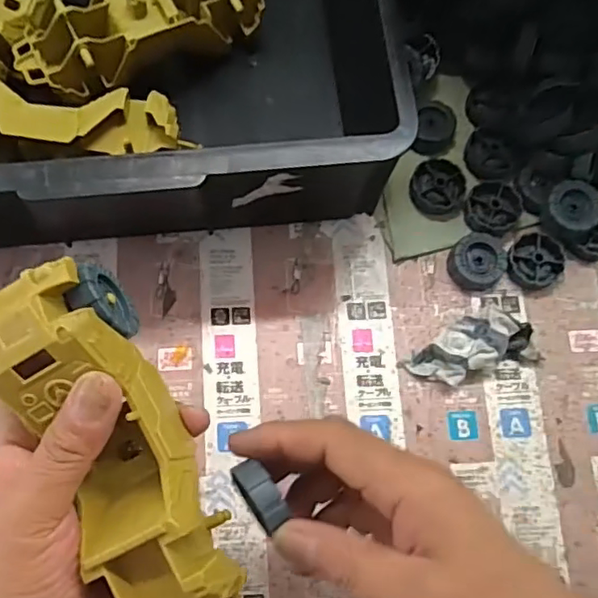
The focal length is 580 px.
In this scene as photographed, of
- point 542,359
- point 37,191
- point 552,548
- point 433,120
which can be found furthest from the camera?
point 433,120

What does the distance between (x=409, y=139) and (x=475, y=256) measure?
0.397 feet

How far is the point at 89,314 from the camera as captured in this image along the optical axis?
0.759 feet

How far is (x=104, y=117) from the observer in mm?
384

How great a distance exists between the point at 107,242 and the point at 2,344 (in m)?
0.200

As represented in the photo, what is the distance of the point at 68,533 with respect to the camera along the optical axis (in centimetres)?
21.6

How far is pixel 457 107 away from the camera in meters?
0.476

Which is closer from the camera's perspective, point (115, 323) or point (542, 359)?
point (115, 323)

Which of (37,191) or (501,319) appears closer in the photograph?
(37,191)

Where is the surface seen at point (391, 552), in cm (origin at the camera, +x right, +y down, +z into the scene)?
(3.8, 10.3, 22.3)

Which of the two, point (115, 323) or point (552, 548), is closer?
point (115, 323)

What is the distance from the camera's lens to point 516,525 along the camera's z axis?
0.361 metres

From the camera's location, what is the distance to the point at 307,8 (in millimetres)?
496

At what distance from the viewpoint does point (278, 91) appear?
46.9 cm

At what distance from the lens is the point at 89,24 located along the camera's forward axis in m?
0.426

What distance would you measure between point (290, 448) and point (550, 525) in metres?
0.219

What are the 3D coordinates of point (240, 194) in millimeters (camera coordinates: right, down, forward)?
(-38, -65, 381)

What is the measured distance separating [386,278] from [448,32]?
19.2 centimetres

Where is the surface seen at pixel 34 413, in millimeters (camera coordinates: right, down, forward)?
(-112, 48, 232)

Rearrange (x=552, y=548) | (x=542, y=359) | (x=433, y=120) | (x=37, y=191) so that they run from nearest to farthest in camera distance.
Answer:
(x=37, y=191), (x=552, y=548), (x=542, y=359), (x=433, y=120)

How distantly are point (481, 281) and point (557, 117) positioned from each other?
0.122 metres

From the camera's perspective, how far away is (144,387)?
0.804ft

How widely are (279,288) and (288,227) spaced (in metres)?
0.048
